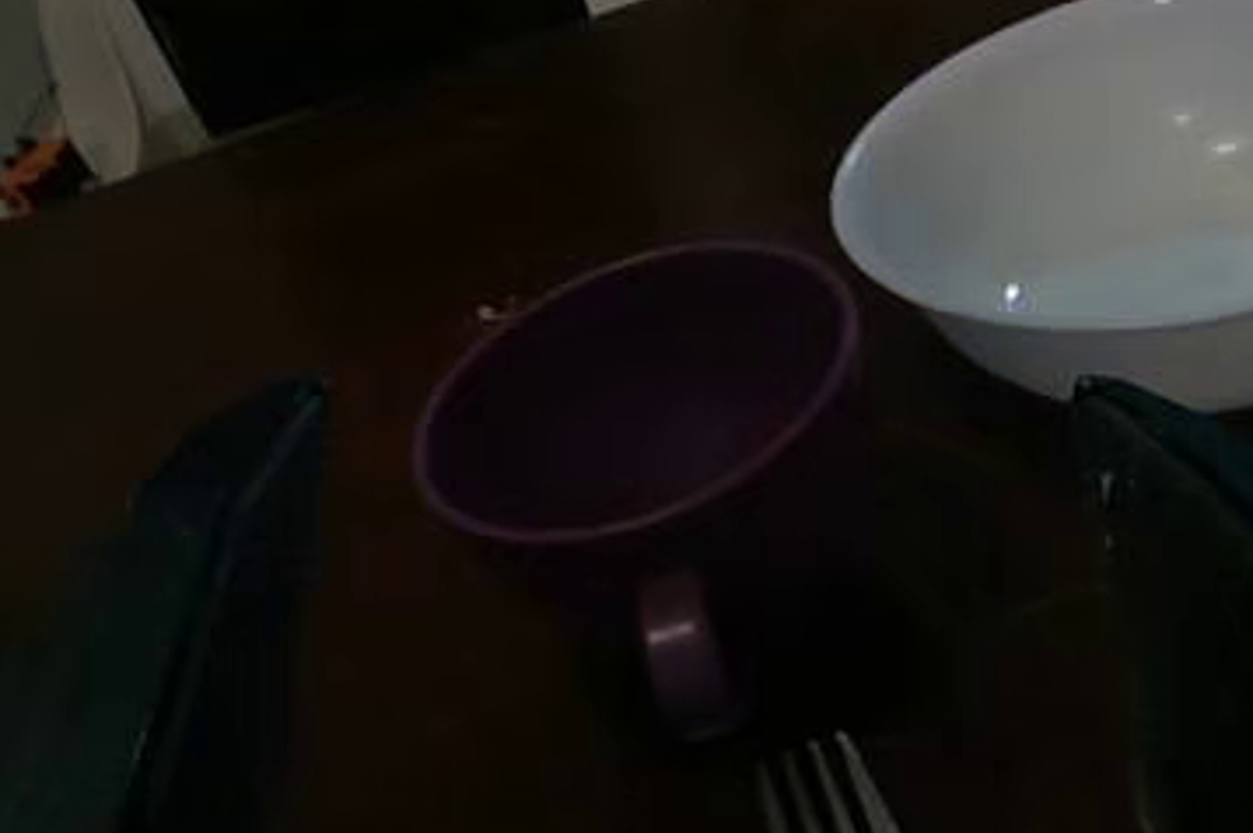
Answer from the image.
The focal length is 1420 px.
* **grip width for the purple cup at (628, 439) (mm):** 87
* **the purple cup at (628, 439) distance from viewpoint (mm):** 338
